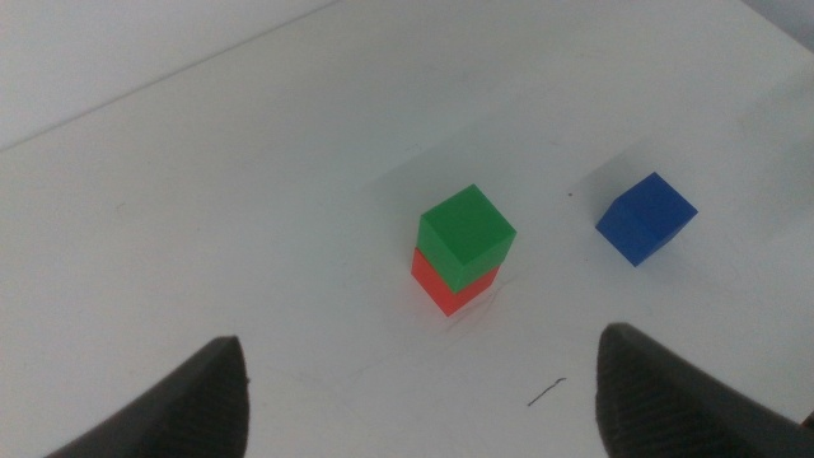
Fingers closer to the blue cube @ (x=649, y=214) or the green cube @ (x=467, y=234)?
(a) the green cube
(b) the blue cube
a
